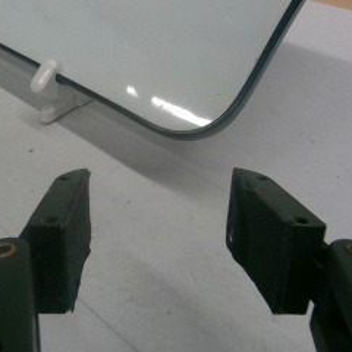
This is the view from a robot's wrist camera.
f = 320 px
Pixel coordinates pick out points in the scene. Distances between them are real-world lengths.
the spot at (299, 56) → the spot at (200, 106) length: 17 cm.
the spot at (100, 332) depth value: 13 cm.
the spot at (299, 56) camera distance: 29 cm.
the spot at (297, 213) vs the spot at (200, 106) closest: The spot at (297, 213).
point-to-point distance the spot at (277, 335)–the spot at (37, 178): 14 cm.
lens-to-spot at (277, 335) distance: 14 cm.
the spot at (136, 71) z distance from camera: 17 cm.
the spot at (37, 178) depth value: 18 cm.
